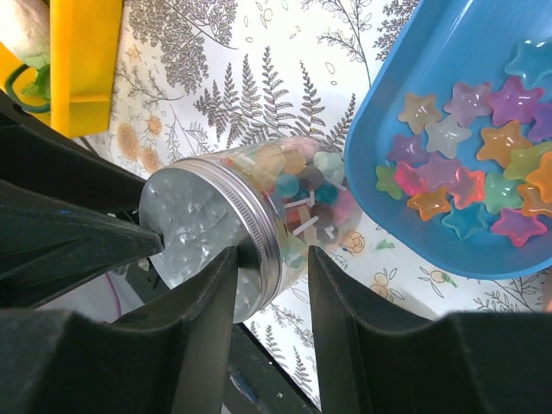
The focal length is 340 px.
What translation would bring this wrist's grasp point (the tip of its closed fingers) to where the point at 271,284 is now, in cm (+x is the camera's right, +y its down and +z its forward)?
(-0.1, 1.4, 0.3)

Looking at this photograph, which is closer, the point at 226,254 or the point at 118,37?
the point at 226,254

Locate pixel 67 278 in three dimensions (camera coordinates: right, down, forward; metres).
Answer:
(-0.102, 0.033, 0.164)

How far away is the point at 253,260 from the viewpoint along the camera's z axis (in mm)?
145

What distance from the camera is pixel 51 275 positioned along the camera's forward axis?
6.36 inches

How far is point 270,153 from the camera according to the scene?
182 millimetres

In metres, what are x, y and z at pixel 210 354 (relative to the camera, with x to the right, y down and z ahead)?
(-0.017, 0.036, 0.086)

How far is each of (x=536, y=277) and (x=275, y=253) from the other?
0.137 metres

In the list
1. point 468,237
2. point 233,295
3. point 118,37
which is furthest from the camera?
point 118,37

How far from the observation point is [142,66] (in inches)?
12.36

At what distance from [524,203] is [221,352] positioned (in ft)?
0.496

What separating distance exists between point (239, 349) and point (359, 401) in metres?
0.311

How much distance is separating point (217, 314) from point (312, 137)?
0.507 ft

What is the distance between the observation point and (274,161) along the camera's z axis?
0.175m

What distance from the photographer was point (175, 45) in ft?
0.921

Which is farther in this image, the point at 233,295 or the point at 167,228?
the point at 167,228

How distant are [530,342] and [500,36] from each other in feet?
0.548

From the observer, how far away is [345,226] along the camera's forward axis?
0.212 metres

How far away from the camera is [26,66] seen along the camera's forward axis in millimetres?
364

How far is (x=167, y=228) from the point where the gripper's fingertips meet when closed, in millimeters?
59

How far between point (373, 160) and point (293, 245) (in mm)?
70

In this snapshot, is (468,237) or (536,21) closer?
(536,21)

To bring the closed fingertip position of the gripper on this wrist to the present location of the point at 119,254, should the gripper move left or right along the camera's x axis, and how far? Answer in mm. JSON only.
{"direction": "left", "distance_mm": 78}

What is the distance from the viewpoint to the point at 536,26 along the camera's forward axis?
14.2 cm

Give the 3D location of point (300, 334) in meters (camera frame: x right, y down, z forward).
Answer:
(0.021, 0.105, 0.288)

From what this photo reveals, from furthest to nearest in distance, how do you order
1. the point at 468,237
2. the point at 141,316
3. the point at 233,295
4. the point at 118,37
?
1. the point at 118,37
2. the point at 468,237
3. the point at 233,295
4. the point at 141,316

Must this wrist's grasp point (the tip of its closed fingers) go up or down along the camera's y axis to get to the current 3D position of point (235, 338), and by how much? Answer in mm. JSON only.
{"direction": "down", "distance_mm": 114}
